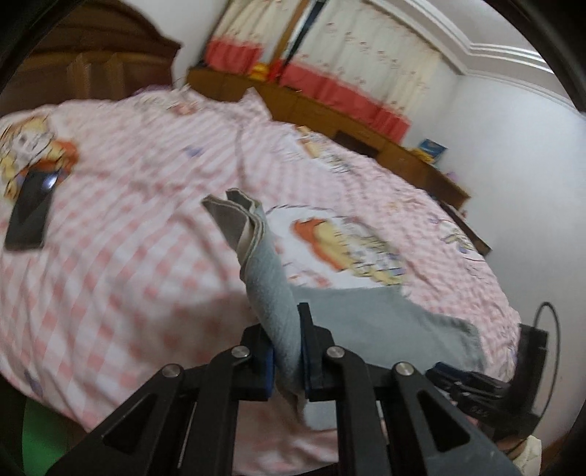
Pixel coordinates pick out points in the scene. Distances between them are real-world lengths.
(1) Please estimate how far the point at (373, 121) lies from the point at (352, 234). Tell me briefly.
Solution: roughly 261 centimeters
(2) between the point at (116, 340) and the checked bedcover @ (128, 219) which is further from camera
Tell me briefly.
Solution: I'd go with the checked bedcover @ (128, 219).
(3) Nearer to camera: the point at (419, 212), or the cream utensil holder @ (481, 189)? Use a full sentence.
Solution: I can't answer that: there isn't a cream utensil holder in the photo.
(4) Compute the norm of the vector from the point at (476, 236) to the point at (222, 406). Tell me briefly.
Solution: Roughly 213 centimeters.
